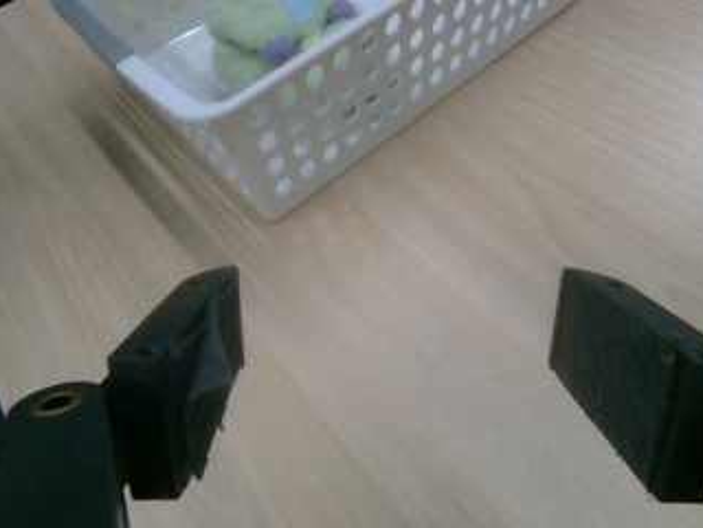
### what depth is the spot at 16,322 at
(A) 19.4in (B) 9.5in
B

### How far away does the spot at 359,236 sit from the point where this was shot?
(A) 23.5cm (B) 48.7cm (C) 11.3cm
A

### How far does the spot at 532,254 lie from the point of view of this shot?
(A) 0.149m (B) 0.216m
B

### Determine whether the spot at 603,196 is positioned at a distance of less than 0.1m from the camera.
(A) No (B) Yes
A

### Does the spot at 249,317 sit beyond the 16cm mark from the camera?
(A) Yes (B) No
A

